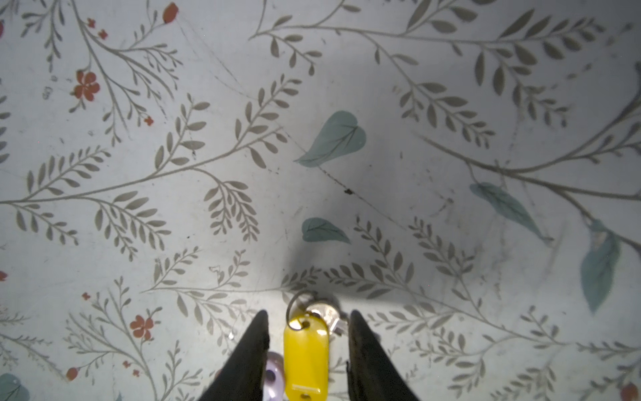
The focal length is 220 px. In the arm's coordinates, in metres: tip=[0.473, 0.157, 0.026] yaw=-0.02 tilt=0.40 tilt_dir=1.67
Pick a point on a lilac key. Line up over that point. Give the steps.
Lilac key: pixel (274, 372)
Where the gripper would land: (313, 306)
Offset right in the picture ≈ -0.018 m
Offset up in the picture ≈ -0.032 m
Picture right, in the arm's axes = (cos(yaw), sin(yaw)) = (cos(-0.02), sin(-0.02)) = (1.000, -0.020)
Picture up, in the arm's axes = (-sin(yaw), cos(yaw)) = (0.020, 1.000)
Move = offset right · picture right + offset up · picture up = -0.018 · (1.000, -0.020) + (-0.032) · (0.020, 1.000) = (-0.019, -0.032) m
Goal = tip + move = (0.473, 0.157) + (-0.019, -0.032) = (0.454, 0.125) m
Length of the move = √((-0.019)² + (-0.032)²) = 0.037 m
Already lined up (within 0.02 m)? 0.037 ≥ 0.02, so no
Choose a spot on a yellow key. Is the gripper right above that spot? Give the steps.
Yellow key: pixel (308, 340)
Where the gripper would land: (313, 306)
Offset right in the picture ≈ -0.002 m
Offset up in the picture ≈ -0.014 m
Picture right, in the arm's axes = (cos(yaw), sin(yaw)) = (cos(-0.02), sin(-0.02)) = (1.000, -0.020)
Picture up, in the arm's axes = (-sin(yaw), cos(yaw)) = (0.020, 1.000)
Move = offset right · picture right + offset up · picture up = -0.002 · (1.000, -0.020) + (-0.014) · (0.020, 1.000) = (-0.002, -0.014) m
Goal = tip + move = (0.473, 0.157) + (-0.002, -0.014) = (0.471, 0.143) m
Length of the move = √((-0.002)² + (-0.014)²) = 0.014 m
Lined up (within 0.02 m)? 0.014 < 0.02, so yes
